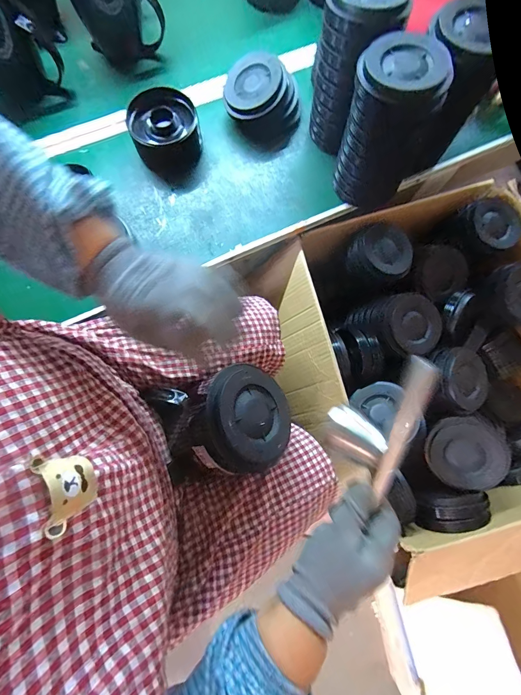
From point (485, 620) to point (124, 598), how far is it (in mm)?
1108

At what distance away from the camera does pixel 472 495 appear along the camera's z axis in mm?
519

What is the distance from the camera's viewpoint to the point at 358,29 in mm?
462

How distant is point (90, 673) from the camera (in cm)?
18.0

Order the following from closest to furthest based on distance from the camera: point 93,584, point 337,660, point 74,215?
1. point 93,584
2. point 74,215
3. point 337,660

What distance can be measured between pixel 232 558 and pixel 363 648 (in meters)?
1.14

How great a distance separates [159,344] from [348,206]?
19.12 inches

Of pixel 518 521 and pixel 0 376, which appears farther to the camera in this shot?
pixel 518 521

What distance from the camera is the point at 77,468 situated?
0.19m

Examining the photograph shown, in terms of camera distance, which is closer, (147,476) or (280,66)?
(147,476)

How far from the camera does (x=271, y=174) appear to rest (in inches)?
23.55

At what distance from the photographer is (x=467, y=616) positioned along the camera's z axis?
0.88m

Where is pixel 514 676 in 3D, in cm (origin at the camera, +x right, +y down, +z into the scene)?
(60.8, 78.9, 74.3)

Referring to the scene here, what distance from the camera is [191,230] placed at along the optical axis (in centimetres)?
56.9

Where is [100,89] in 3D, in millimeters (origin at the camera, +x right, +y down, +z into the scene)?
(-334, -537, 646)

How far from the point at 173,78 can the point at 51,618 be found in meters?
0.86

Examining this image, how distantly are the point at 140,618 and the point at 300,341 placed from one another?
46.3 centimetres

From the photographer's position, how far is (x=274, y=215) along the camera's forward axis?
0.58 metres

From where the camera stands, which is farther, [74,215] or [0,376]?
[74,215]

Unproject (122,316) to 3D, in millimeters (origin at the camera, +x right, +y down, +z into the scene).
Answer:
(-117, -27, 262)

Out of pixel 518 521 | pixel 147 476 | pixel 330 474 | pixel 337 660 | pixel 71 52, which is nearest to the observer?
pixel 147 476

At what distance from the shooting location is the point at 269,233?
56.9cm

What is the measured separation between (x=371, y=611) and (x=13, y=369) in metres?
1.38
